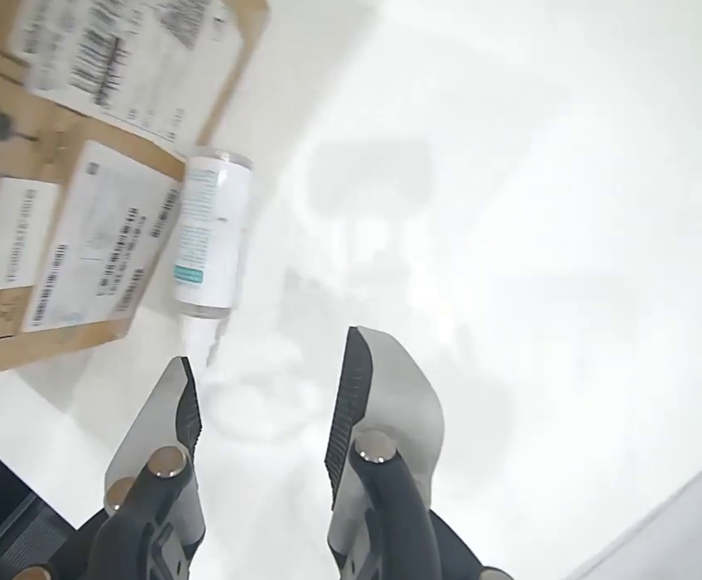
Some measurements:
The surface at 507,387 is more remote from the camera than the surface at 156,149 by 4.2 cm.
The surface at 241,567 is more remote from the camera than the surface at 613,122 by 4.9 cm.
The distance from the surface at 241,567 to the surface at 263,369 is 16.9 cm.
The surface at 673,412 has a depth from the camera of 24.4 cm.
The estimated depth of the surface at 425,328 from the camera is 25.6 cm.
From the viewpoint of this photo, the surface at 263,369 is 27.1 cm away.
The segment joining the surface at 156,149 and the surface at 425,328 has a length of 18.6 cm.
